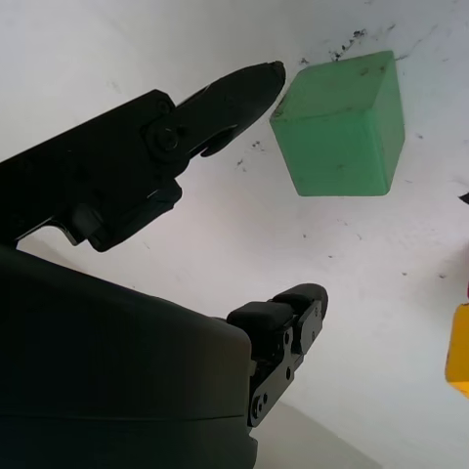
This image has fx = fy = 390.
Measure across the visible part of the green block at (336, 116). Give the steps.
True size: about 6.8 cm
Endpoints: (328, 62), (348, 196)
Apparent size = sqrt((348 - 328)^2 + (196 - 62)^2) = 135 px
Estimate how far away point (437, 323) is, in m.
0.32
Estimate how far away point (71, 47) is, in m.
0.28
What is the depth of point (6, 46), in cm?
31.7
